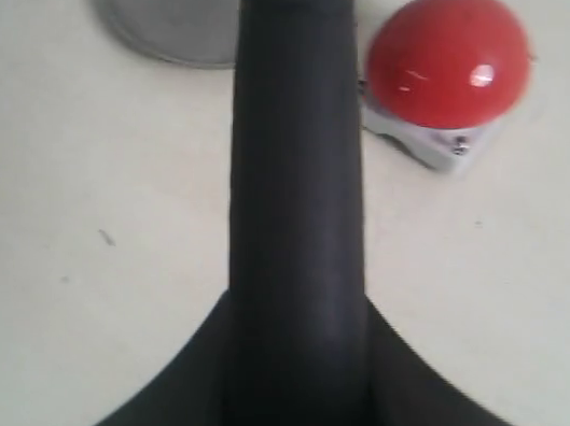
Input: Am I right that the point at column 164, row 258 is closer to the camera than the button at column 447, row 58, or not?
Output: no
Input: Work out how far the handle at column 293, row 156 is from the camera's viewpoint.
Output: 7.3 cm
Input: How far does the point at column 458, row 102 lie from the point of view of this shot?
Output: 27.8 cm
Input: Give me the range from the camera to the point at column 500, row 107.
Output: 28.2 cm
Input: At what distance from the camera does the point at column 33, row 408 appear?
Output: 30.4 cm
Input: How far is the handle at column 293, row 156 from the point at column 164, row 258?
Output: 26.5 cm
